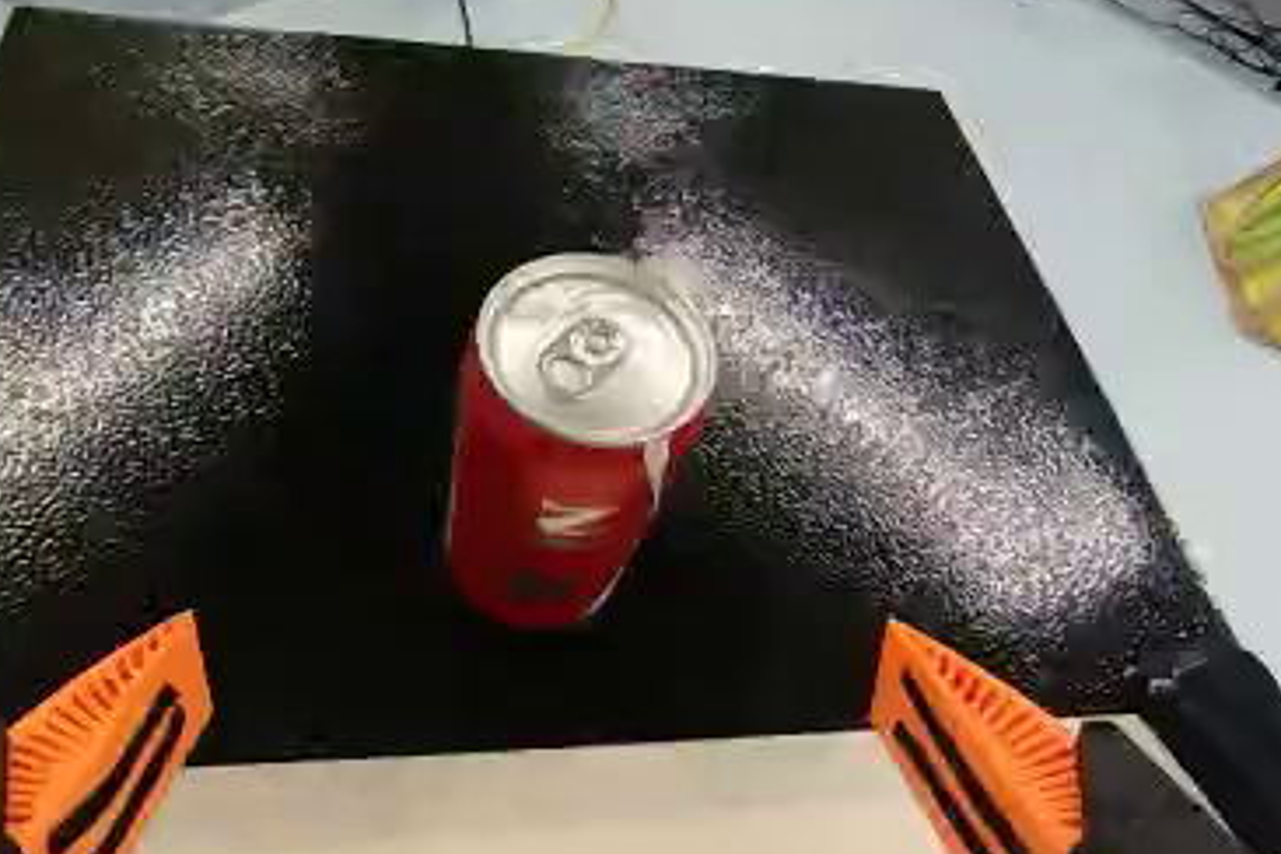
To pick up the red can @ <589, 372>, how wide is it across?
5.1 cm.
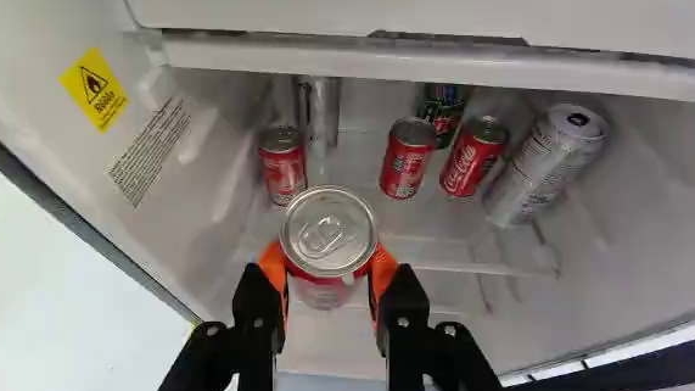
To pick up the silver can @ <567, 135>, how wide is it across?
6.2 cm.
